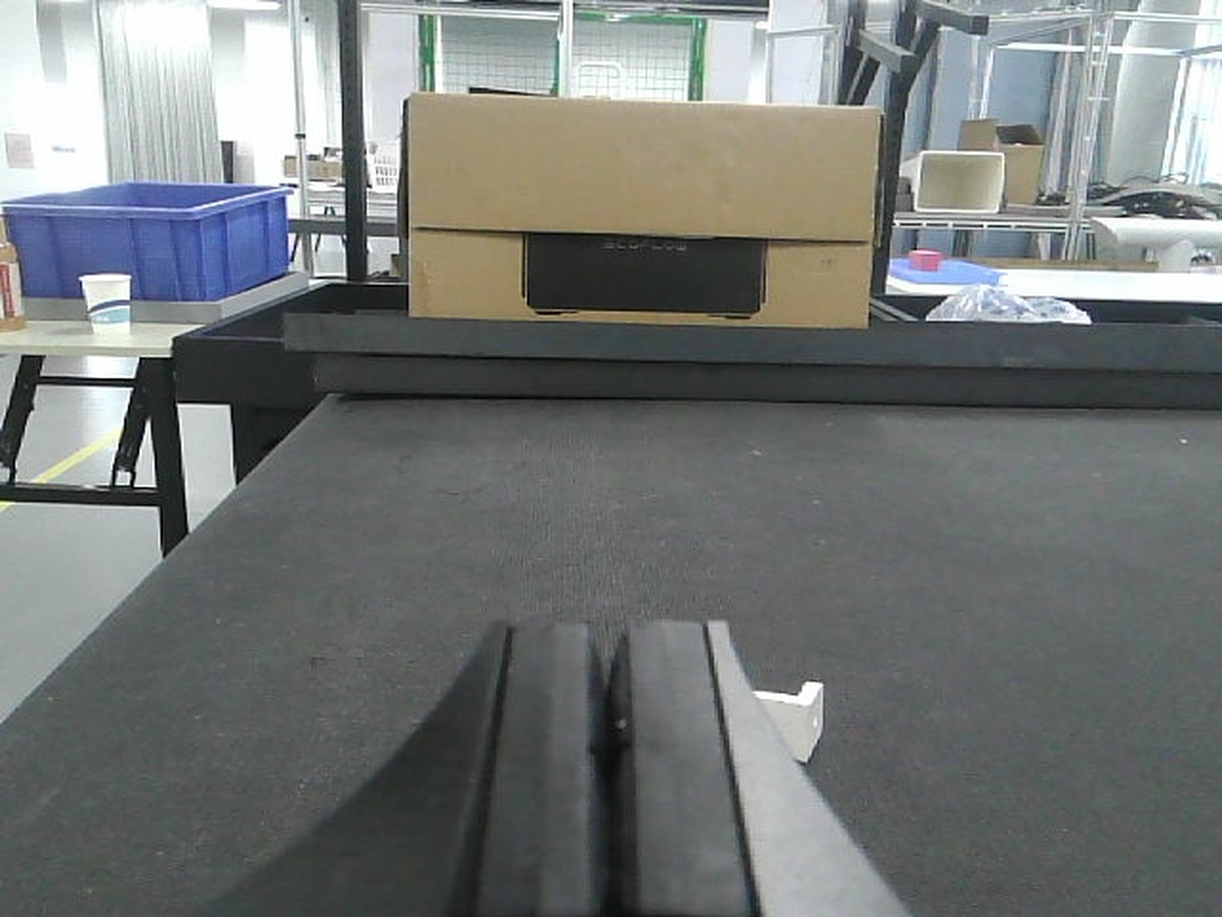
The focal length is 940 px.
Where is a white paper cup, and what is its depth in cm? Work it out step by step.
Pixel: (105, 298)
Edges: (105, 274), (105, 333)
Apparent size = 333 - 274 = 59 px
Real size: about 8.4 cm
Distance = focal length * real size / apparent size = 940 * 8.4 / 59 = 133.8 cm
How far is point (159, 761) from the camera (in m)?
0.38
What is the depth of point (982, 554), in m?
0.59
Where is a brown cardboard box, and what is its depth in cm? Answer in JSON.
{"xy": [640, 201], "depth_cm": 92.3}
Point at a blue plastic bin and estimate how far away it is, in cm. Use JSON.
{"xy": [144, 237], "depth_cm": 141.3}
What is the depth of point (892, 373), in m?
0.95
